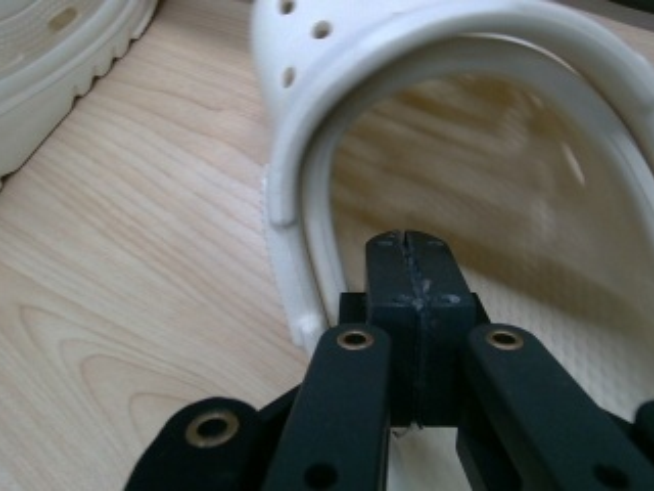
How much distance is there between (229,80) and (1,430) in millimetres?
186

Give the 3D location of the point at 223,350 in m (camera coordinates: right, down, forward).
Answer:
(-0.040, 0.041, 0.177)

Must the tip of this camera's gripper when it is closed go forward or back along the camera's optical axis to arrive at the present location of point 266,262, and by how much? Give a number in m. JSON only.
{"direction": "forward", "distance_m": 0.078}

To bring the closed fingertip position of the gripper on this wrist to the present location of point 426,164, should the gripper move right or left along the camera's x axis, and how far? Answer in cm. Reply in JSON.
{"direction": "right", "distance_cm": 2.4}

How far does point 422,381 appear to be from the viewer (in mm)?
78

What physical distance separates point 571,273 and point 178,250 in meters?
0.162

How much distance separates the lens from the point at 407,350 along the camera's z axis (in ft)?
0.260

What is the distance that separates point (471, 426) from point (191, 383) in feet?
0.425

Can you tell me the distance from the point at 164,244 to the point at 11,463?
10.0 centimetres

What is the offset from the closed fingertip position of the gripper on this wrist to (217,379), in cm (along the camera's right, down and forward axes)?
(-6.0, 4.5, 6.2)

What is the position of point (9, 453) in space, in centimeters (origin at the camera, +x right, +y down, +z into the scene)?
(-12.2, 8.0, 18.3)

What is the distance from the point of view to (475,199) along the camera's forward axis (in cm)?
17.7

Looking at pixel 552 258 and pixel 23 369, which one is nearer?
pixel 552 258

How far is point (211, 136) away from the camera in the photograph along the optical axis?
0.227m

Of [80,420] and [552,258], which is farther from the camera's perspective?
[80,420]

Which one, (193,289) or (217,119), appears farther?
(217,119)

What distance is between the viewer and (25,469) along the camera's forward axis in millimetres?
178

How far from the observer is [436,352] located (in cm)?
7.7

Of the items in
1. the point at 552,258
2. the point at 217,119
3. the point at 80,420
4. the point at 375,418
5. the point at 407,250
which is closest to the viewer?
the point at 375,418

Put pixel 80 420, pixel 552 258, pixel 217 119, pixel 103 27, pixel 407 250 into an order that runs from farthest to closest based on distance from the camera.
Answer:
pixel 103 27
pixel 217 119
pixel 80 420
pixel 552 258
pixel 407 250

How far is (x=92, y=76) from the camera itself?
26.2cm

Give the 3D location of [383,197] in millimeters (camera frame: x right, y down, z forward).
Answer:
(24, -21, 189)

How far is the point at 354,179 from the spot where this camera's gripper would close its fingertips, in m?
0.093

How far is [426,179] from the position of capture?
18.7 centimetres

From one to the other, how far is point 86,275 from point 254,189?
3.33 inches

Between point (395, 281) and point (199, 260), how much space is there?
0.131 meters

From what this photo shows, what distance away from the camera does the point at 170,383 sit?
0.177 metres
